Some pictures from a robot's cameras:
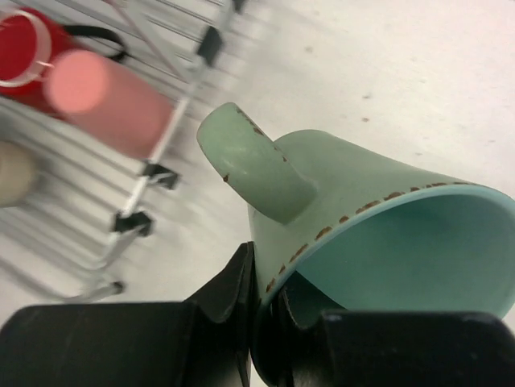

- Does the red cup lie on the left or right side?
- left
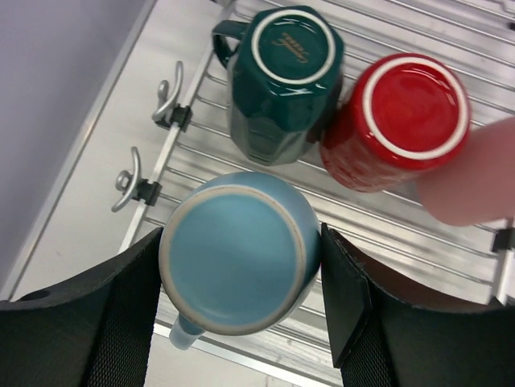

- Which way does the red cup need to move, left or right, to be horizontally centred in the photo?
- left
